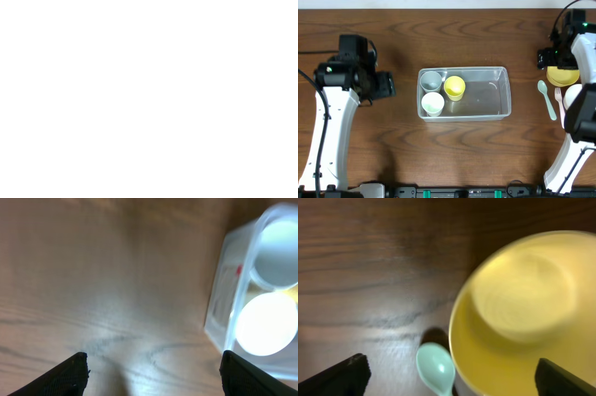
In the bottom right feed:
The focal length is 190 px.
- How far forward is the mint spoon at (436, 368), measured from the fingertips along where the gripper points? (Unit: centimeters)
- Approximately 5.6 centimeters.
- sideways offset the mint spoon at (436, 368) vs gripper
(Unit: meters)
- Left 0.011 meters.
